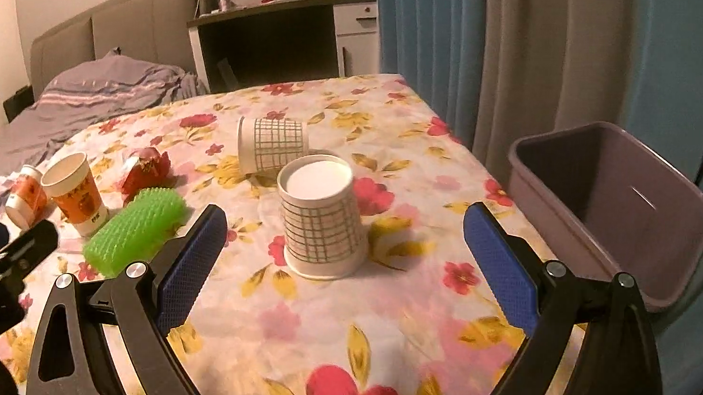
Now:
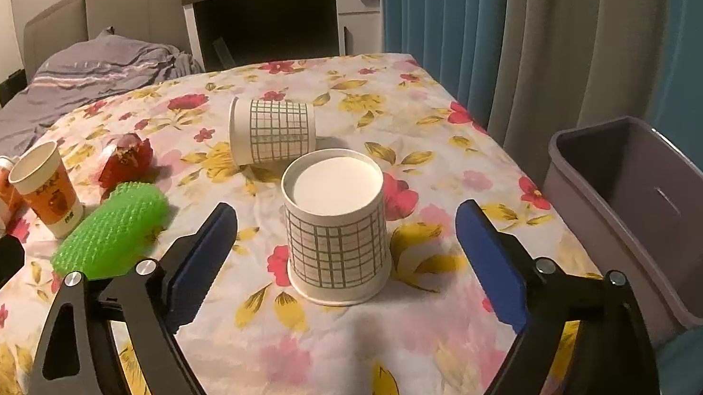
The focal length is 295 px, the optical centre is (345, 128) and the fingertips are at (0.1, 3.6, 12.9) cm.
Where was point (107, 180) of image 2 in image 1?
[130, 187]
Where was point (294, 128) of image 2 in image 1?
[291, 142]
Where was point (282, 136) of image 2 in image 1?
[281, 148]
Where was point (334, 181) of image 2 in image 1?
[317, 176]
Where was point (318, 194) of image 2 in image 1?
[304, 185]
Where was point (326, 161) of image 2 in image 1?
[312, 164]
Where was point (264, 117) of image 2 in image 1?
[266, 133]
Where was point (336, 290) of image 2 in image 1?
[321, 265]
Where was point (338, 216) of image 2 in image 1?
[318, 200]
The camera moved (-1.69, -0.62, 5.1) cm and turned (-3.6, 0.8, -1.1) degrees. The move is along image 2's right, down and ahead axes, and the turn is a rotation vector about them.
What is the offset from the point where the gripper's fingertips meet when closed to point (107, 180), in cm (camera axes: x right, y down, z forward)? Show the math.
In image 1: (130, 187)
Lens distortion: too large to triangulate
Estimated depth: about 22.6 cm
Right of the camera: about -24.5 cm
Down from the camera: about 5.3 cm
Offset = (right, down, depth) - fingertips = (-24.5, 5.3, 22.6) - (0.1, 3.6, 12.9) = (-24.6, 1.7, 9.7) cm
Between the fingers? no
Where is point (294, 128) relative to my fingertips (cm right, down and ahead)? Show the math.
In image 1: (291, 142)
Lens distortion: small
With the camera's turn undone = (291, 142) rotated by (3.6, -0.8, 1.1) degrees = (287, 122)
Parallax in x = 287 - 294 = -7 px, too small to triangulate
Estimated depth: about 25.3 cm
Right of the camera = (x - centre x) * depth / focal length = (294 - 345) * 25.3 / 295 = -4.4 cm
Down from the camera = (y - centre y) * depth / focal length = (128 - 128) * 25.3 / 295 = 0.0 cm
Offset = (right, down, depth) - fingertips = (-4.4, 0.0, 25.3) - (0.1, 3.6, 12.9) = (-4.5, -3.6, 12.4) cm
Between the fingers? no
